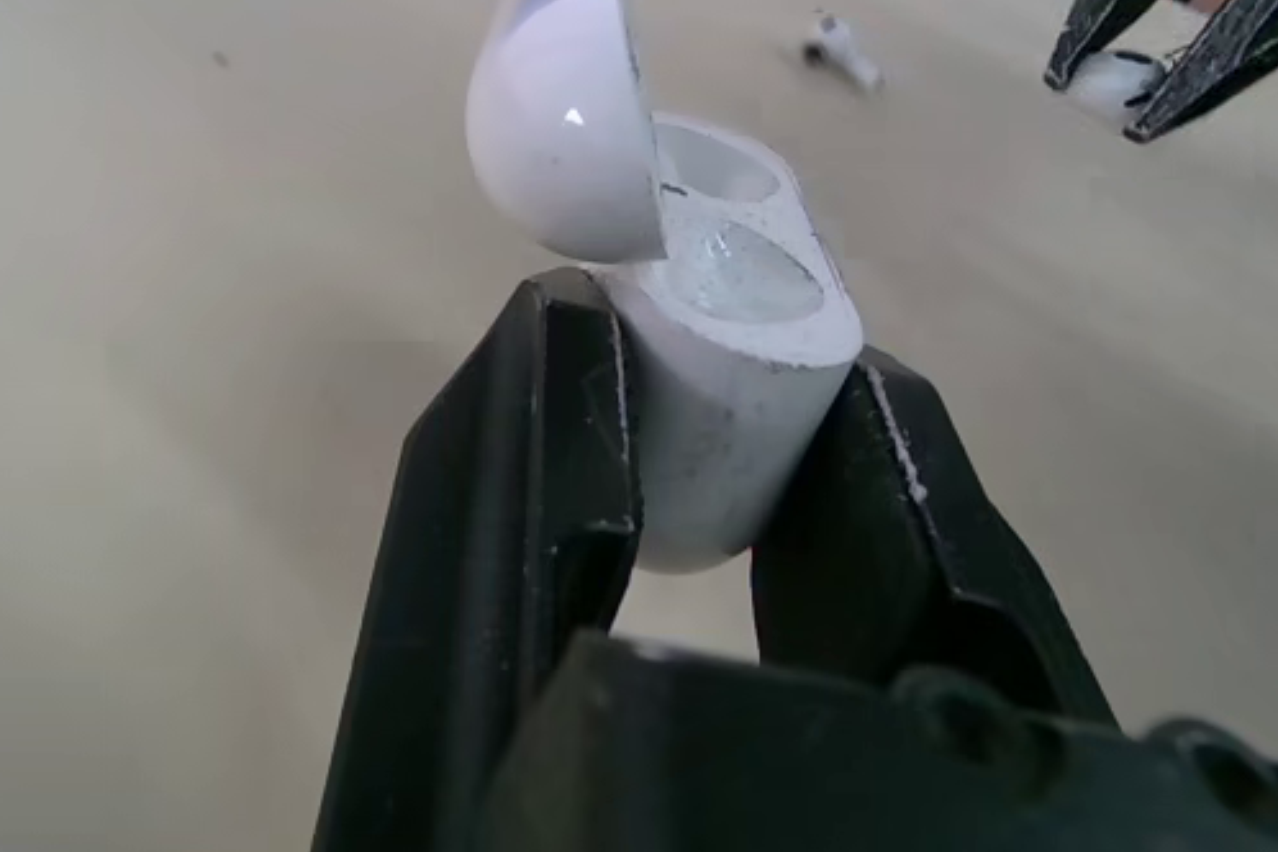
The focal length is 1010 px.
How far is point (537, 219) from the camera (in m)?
0.075
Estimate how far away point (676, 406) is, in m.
0.074
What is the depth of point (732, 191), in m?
0.088
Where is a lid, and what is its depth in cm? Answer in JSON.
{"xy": [560, 132], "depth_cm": 7.0}
